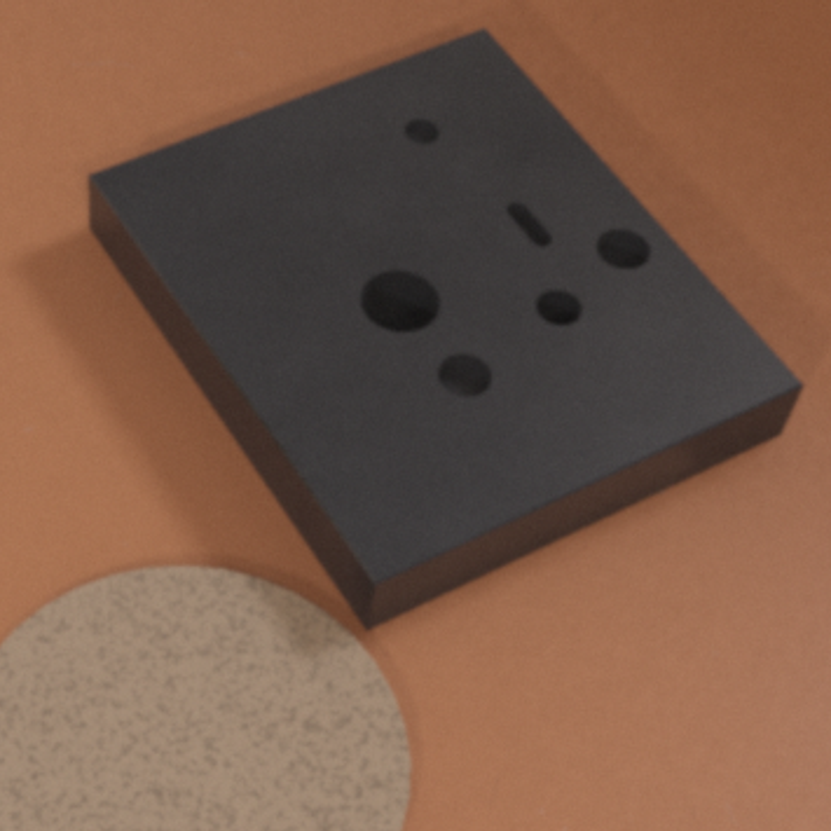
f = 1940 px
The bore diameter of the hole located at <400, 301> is 1.9 cm.
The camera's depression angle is 52 degrees.
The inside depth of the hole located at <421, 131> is 0.4 cm.
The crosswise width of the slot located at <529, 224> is 0.5 cm.
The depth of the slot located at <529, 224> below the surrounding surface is 0.5 cm.
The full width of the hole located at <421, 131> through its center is 0.9 cm.
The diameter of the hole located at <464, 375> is 1.2 cm.
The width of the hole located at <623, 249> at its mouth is 1.3 cm.
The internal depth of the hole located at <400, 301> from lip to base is 1.4 cm.
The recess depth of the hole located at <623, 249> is 0.7 cm.
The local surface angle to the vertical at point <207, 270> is 90 degrees.
